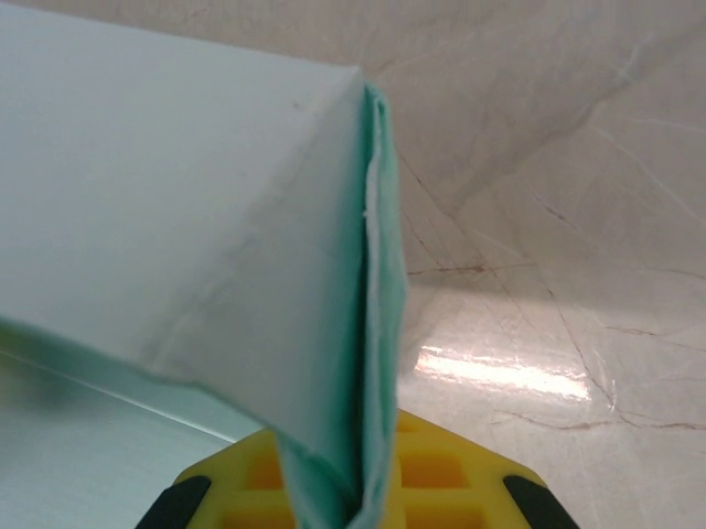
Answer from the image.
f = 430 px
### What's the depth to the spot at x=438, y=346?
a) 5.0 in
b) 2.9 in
a

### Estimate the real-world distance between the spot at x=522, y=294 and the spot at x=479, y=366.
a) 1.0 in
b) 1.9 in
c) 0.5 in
a

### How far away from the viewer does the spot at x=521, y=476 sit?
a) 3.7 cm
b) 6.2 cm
b

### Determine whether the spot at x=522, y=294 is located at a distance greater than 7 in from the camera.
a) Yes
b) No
b

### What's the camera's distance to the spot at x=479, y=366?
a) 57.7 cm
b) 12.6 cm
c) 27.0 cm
b

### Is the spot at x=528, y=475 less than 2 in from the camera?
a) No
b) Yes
a

